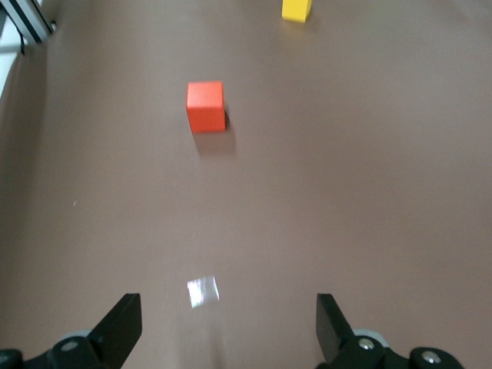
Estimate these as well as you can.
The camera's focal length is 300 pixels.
Is the orange cube beyond where the jaws end up after a 13 centimeters advance along their pointing direction? Answer: yes
For the next grasp on the orange cube, shift left or shift right? Answer: left
Q: Based on the wrist camera image, which vertical direction must the end effector shift to point directly at the orange cube? Answer: up
